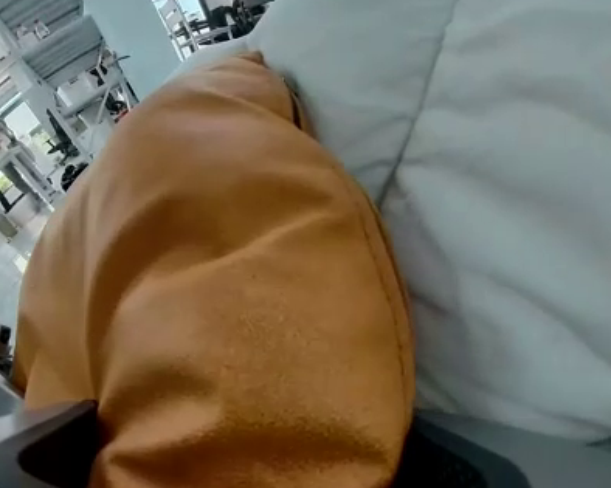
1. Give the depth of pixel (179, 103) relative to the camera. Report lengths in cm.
12.4
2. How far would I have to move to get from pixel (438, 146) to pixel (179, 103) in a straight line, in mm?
145
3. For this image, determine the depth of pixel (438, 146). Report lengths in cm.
11.8
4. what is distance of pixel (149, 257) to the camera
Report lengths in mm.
81
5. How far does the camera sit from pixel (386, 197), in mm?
157
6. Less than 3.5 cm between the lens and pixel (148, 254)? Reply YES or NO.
NO
